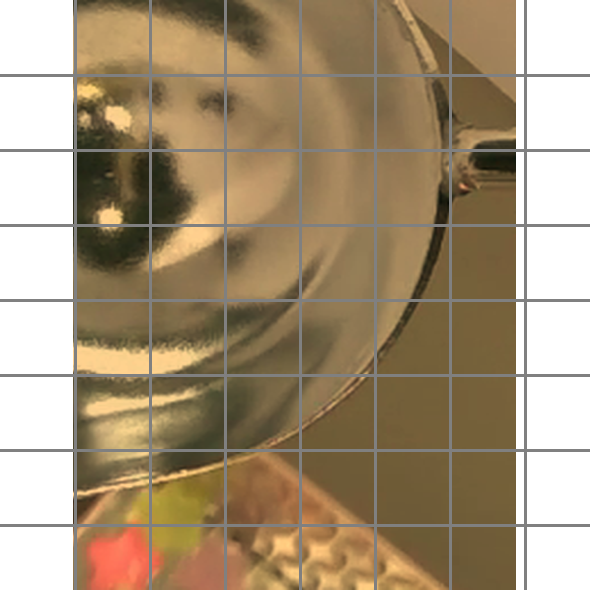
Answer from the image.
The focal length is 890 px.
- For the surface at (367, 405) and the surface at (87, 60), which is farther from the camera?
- The farther one is the surface at (367, 405).
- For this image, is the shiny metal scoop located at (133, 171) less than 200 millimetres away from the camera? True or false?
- true
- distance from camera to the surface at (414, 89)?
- It's 113 millimetres away.
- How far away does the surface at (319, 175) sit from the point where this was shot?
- Approximately 116 millimetres.
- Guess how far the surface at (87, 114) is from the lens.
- Close to 109 millimetres.
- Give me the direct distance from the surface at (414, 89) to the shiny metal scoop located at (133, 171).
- 37 millimetres or so.
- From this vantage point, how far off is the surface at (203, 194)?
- Depth: 114 millimetres.
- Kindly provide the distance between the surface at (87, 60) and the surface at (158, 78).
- It comes to 9 millimetres.
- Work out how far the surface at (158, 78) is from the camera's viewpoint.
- Looks like 111 millimetres.
